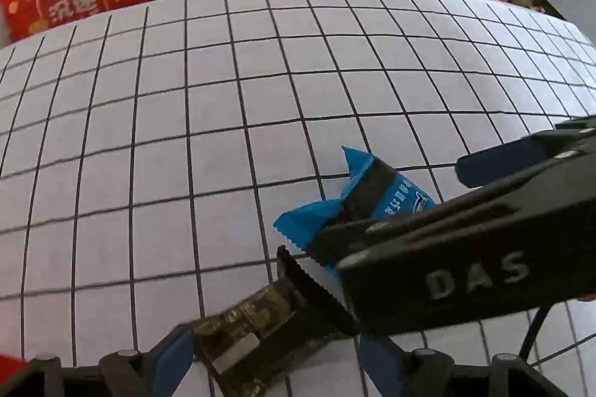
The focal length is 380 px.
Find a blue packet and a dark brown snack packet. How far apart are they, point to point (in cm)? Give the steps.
Blue packet: at (361, 206), depth ≈ 17.1 cm
Dark brown snack packet: at (264, 341), depth ≈ 15.7 cm
Difference in the image plane ≈ 7.4 cm
Depth difference = 17.1 − 15.7 = 1.4 cm
Straight-line distance = √(difference in the image plane² + depth difference²) = √(7.4² + 1.4²) = 7.5 cm
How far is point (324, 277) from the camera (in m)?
0.177
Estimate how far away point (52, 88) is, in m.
0.253
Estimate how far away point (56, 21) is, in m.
0.599
